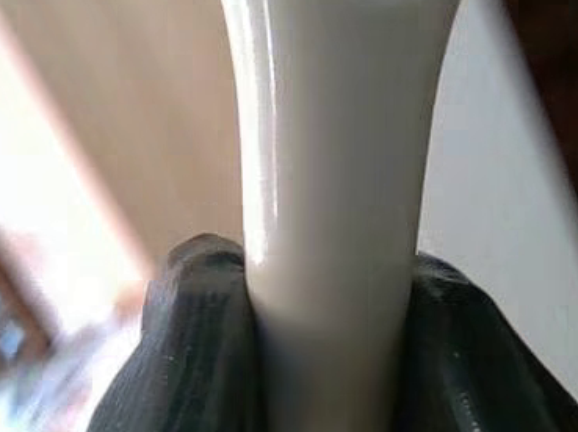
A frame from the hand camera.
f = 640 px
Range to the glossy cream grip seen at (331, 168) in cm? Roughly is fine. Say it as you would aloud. seven centimetres
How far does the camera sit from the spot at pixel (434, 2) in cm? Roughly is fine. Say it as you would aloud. seven centimetres
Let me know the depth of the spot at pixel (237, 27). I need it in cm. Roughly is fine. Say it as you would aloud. seven centimetres
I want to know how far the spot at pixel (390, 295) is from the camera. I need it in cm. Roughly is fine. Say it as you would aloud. seven centimetres
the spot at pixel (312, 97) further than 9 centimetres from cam no
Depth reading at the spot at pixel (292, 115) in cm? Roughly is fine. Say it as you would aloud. seven centimetres
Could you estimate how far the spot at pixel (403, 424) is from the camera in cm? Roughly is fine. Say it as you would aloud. eight centimetres
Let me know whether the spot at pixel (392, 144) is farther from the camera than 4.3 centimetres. yes
